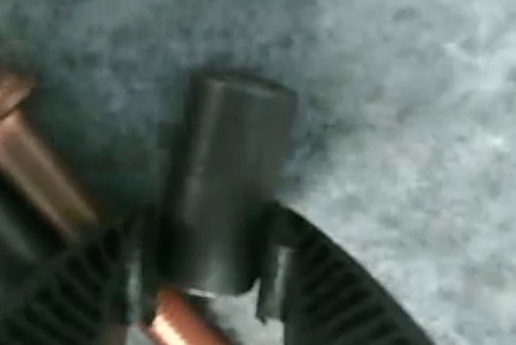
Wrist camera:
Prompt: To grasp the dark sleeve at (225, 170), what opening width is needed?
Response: Maybe 1.7 centimetres.

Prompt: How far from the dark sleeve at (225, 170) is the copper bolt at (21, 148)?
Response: Around 3.3 centimetres.

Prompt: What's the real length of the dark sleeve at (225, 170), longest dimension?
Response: I make the dark sleeve at (225, 170) about 3.5 centimetres.

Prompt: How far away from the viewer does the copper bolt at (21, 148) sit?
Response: It's about 11.4 centimetres away.

